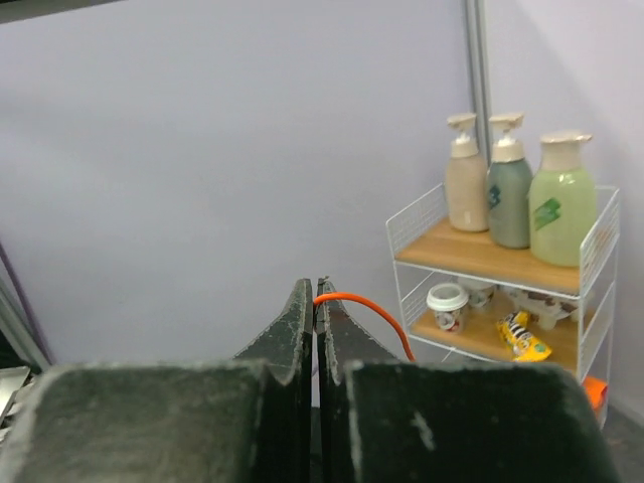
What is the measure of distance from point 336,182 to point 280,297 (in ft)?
0.912

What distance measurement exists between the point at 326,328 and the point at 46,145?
0.732m

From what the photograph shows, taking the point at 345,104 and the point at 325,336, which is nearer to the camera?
the point at 325,336

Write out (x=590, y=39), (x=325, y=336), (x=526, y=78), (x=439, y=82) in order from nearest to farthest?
(x=325, y=336) < (x=590, y=39) < (x=526, y=78) < (x=439, y=82)

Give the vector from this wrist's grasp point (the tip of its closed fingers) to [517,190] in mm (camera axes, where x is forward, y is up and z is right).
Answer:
(439, 95, 299)

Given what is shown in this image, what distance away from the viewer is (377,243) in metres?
0.910

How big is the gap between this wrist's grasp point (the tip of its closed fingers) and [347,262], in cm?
75.3

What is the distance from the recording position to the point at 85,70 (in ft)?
2.071

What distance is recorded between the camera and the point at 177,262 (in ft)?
2.529

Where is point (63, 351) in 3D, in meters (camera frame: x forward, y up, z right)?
(0.749, -0.211, -0.493)

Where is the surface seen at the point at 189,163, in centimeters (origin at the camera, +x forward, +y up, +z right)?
(72.4, 14.5, -24.1)

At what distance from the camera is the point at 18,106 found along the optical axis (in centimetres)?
61.7

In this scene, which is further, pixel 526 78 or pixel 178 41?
pixel 526 78

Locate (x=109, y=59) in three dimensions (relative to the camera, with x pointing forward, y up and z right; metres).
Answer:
(0.637, 0.298, -0.346)

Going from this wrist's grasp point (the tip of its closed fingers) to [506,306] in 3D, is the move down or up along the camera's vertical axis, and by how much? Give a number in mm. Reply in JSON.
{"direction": "down", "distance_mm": 103}

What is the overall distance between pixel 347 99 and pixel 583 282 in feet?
1.724

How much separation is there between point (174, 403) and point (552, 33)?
2.792 feet

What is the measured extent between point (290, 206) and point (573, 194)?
497 millimetres

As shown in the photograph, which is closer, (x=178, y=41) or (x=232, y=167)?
(x=178, y=41)

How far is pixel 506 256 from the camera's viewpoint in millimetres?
616

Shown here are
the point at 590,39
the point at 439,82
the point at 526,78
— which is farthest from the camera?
the point at 439,82

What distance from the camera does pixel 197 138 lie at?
2.349 feet

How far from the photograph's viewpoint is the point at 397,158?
86.2 cm

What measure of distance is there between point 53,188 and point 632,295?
1.036m

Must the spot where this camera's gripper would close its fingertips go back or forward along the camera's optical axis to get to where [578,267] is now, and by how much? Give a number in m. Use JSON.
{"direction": "forward", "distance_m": 0.393}

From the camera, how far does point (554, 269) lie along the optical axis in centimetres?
55.3

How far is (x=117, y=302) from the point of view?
755 millimetres
